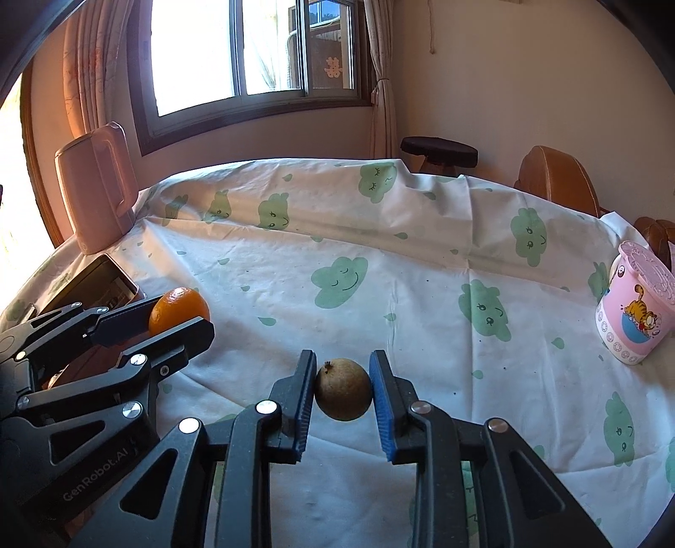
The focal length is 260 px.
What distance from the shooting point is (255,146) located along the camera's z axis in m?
1.221

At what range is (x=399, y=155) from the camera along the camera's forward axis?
2046 millimetres

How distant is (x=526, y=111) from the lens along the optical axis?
4.120ft

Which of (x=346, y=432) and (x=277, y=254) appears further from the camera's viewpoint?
(x=277, y=254)

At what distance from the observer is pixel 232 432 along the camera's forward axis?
6.5 centimetres

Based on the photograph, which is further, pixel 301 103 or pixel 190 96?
pixel 301 103

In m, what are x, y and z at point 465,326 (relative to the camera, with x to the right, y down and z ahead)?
(0.091, 0.026, 0.171)

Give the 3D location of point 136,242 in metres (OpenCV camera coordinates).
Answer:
(-0.312, -0.074, 0.301)

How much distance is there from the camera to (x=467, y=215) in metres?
0.229

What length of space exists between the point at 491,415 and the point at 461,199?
20.7 centimetres

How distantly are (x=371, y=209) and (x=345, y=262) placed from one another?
0.067 metres

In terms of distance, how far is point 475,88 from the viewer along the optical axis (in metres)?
1.402

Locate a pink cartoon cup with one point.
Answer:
(633, 304)

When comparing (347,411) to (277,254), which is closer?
(347,411)

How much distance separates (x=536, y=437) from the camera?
0.103 metres

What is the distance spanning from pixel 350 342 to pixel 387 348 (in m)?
0.024

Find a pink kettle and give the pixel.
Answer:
(99, 186)

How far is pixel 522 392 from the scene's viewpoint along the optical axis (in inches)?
5.03

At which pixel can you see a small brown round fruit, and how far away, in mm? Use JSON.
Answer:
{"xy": [343, 389], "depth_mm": 100}

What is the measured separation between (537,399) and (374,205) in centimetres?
23.0
